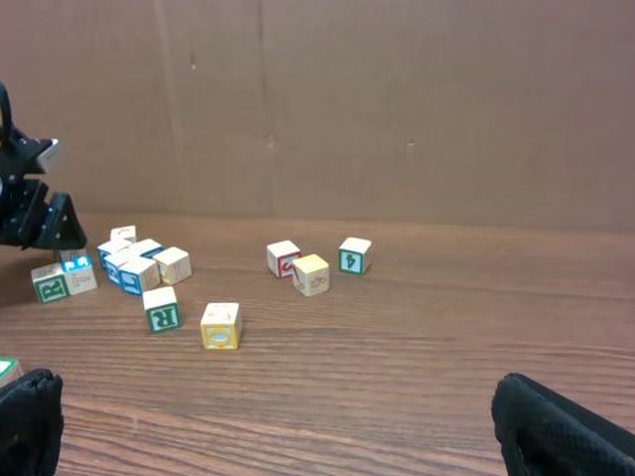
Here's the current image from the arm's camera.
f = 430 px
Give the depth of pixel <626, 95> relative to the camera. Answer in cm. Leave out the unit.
51.6

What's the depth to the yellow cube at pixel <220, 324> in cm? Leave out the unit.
36.7

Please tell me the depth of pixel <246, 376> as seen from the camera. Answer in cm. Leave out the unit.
35.0

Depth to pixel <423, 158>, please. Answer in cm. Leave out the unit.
57.9

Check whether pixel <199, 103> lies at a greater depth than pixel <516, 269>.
yep

